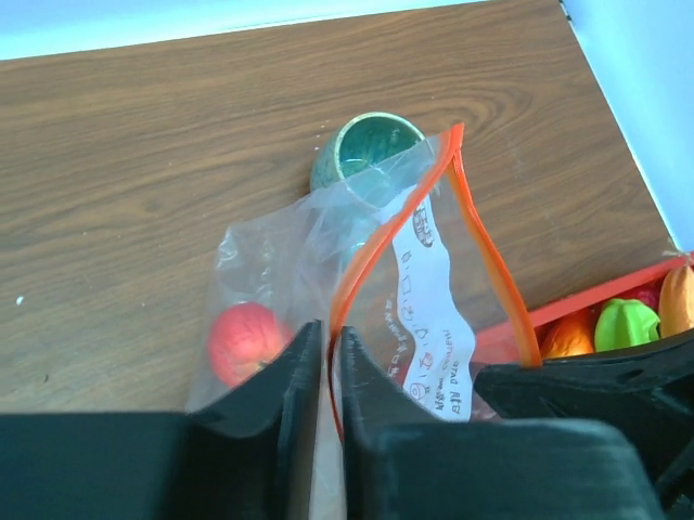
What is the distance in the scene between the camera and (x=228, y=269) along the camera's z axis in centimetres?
37.7

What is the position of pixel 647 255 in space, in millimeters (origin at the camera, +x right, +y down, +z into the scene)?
(382, -11, 543)

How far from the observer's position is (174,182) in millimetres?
379

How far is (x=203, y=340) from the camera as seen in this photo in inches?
14.12

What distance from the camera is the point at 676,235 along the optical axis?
59.6 centimetres

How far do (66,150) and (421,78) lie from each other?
0.37m

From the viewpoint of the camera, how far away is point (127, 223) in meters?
0.36

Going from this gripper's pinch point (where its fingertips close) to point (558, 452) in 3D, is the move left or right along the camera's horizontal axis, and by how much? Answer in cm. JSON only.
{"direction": "right", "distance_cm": 2.4}

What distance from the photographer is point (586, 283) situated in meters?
0.50

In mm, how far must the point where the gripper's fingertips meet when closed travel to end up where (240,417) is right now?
78

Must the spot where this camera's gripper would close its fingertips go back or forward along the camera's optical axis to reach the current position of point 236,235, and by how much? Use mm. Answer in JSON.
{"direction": "forward", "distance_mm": 238}

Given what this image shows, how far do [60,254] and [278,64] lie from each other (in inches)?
10.79

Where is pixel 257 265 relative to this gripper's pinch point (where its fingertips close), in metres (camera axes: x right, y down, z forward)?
(-0.079, -0.022, 0.234)

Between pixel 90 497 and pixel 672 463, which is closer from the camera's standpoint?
pixel 90 497

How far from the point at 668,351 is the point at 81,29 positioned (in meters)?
0.49

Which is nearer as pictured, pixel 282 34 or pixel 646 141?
pixel 282 34

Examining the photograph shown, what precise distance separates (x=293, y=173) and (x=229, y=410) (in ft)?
1.19

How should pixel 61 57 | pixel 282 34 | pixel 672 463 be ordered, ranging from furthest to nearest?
1. pixel 282 34
2. pixel 61 57
3. pixel 672 463

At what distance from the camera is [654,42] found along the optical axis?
0.55 m

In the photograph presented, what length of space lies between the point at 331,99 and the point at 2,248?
323mm

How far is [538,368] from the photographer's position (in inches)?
7.09

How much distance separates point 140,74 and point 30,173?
0.431ft

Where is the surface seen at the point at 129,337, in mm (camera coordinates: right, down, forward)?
(-183, 60, 342)

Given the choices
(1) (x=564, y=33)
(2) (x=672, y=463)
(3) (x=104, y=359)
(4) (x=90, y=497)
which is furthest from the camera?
(1) (x=564, y=33)

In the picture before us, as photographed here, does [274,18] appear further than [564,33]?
No

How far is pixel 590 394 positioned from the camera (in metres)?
0.15

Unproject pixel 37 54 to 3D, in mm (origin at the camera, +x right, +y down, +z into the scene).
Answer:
(-278, -183, 367)
